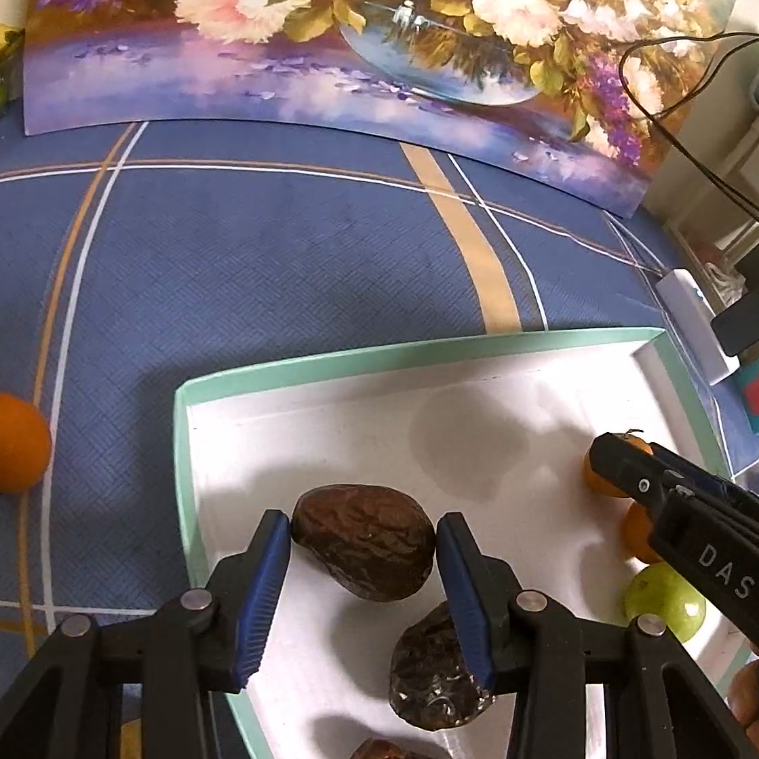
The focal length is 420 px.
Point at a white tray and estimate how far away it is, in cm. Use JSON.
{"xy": [485, 427], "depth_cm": 17.6}
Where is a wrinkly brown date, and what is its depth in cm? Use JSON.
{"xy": [372, 534], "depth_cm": 11.1}
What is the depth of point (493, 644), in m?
0.066
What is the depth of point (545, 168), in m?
0.309
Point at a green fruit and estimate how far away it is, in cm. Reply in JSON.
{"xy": [658, 590], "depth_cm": 13.4}
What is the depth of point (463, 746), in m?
0.114
